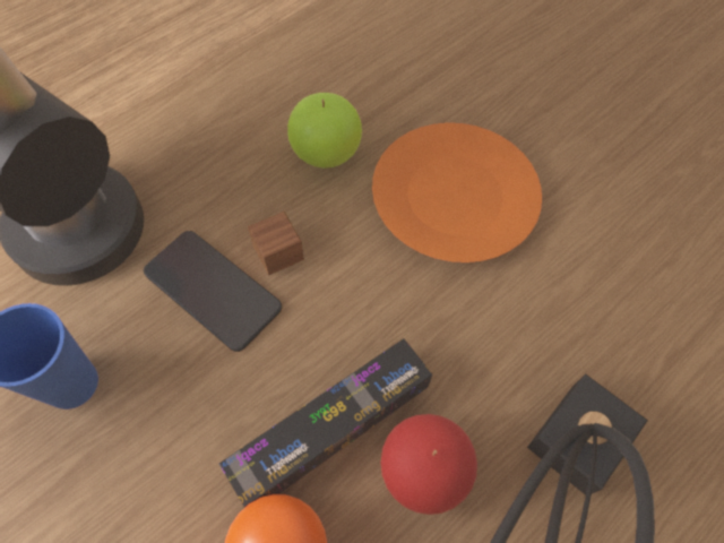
- In the actual world, the phone at 213,290 is how far from point 488,206?
- 31.8 cm.
- What's the distance to the phone at 213,290 from the camera position?
- 63.9 cm.
- Camera-to-plate at 457,192 range?
- 70.6 cm.
- Looking at this photo, what's the depth of point 17,244?
- 63.0 cm.
- How far away from the viewer does the cup at 35,350 sit?
- 56.7 cm.
- Find the distance between point 346,104 and the camera.
- 67.8 cm.
